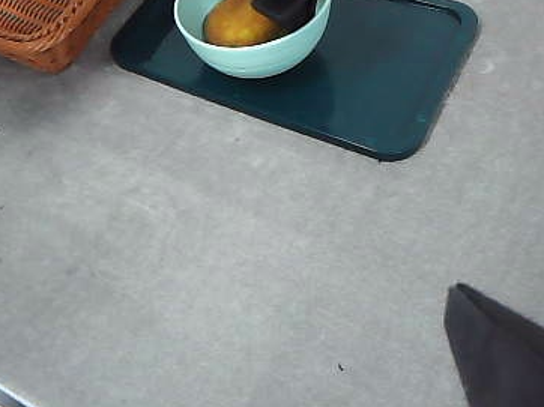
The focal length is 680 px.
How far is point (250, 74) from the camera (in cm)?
50.4
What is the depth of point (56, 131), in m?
0.535
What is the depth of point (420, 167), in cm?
46.6
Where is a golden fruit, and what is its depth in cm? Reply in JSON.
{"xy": [238, 18], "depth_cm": 51.0}
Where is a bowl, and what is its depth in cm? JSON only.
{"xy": [268, 57], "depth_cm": 48.3}
